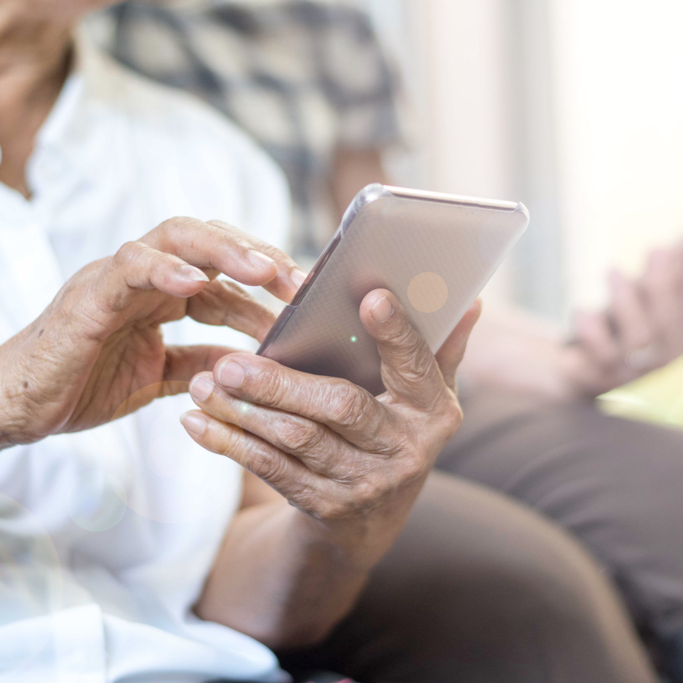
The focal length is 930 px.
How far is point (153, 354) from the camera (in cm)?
50.3
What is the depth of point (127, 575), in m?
0.594
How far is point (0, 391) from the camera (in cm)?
43.6
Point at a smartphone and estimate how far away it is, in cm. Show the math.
Position in the image: (395, 262)
Opposite edges: (272, 359), (518, 203)
Size in pixels = √((518 − 272)² + (359 − 203)²) = 291 px
Real size ≈ 13.0 cm
Depth = focal length × real size / size in pixels = 930 × 13.0 / 291 = 41.5 cm
